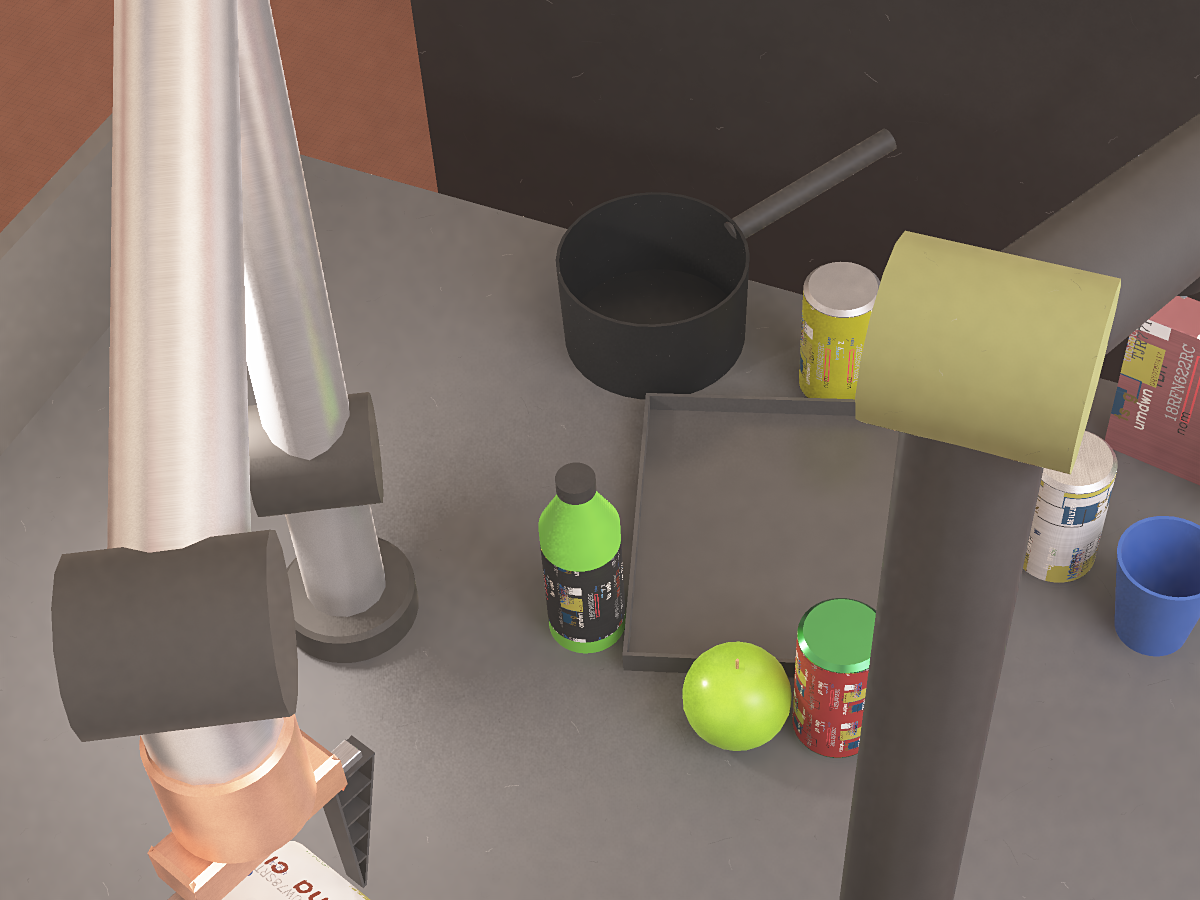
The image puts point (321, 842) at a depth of 5 feet.
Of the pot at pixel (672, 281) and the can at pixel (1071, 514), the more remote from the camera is the pot.
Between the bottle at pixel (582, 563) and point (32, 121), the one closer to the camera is the bottle at pixel (582, 563).
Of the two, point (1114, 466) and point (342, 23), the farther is point (342, 23).
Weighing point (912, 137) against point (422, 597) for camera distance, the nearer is point (422, 597).
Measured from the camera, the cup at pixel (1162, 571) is 5 feet away.
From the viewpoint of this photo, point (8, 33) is 11 feet away.
